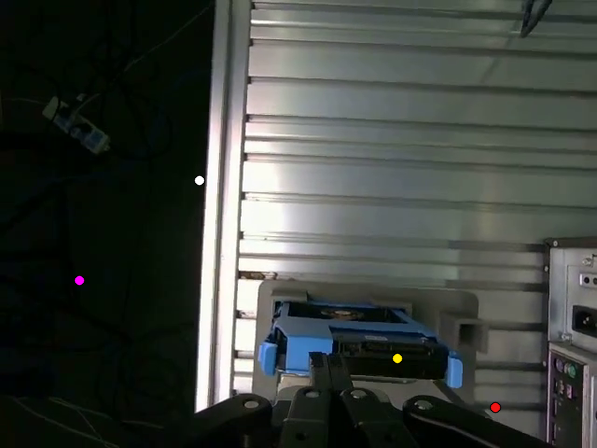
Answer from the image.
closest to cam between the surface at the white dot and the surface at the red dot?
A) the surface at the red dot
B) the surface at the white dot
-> A
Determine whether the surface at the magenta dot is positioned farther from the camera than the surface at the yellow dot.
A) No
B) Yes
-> B
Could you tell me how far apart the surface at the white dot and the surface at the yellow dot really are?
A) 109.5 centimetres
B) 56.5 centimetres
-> A
